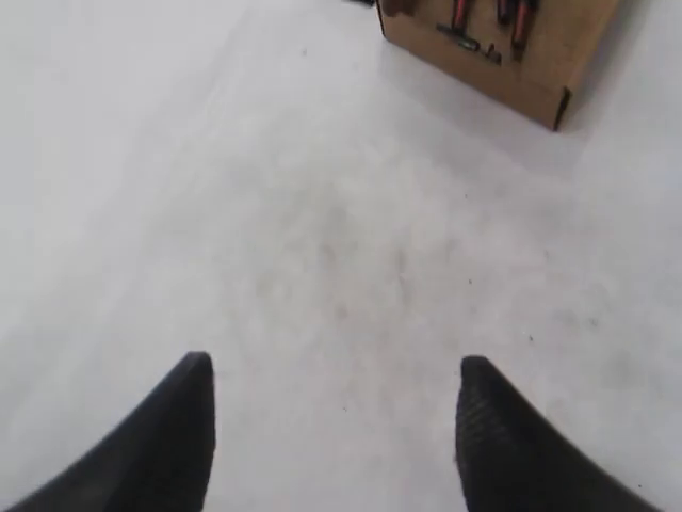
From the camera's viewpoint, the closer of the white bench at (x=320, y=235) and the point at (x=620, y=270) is the point at (x=620, y=270).
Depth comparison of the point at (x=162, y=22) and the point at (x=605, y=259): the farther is the point at (x=162, y=22).
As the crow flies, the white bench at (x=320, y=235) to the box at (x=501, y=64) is 160 millimetres.
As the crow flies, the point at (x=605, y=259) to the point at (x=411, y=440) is 150 millimetres.
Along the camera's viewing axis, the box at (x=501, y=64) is 336 millimetres out.
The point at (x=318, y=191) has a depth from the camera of 361 millimetres.
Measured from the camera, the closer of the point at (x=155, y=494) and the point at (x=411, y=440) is the point at (x=155, y=494).
